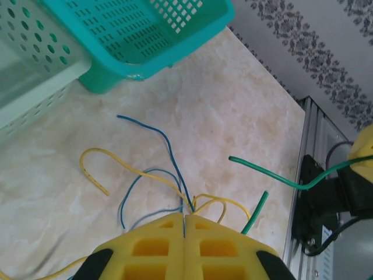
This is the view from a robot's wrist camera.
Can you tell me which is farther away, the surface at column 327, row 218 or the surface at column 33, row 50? The surface at column 327, row 218.
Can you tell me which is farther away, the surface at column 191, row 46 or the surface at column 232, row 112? The surface at column 232, row 112.
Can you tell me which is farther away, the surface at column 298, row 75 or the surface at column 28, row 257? The surface at column 298, row 75.
